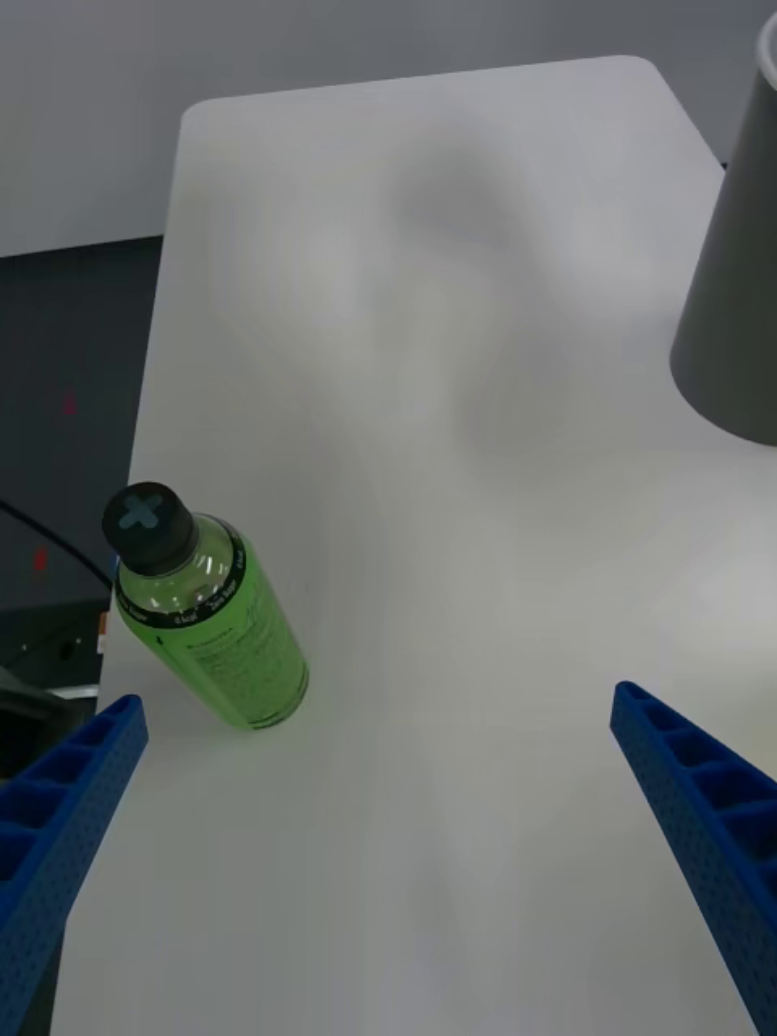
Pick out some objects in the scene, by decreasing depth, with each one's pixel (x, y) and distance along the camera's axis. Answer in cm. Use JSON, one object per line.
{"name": "gray cup", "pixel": [724, 352], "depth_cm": 45.1}
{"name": "green bottle", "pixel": [188, 585], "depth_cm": 25.6}

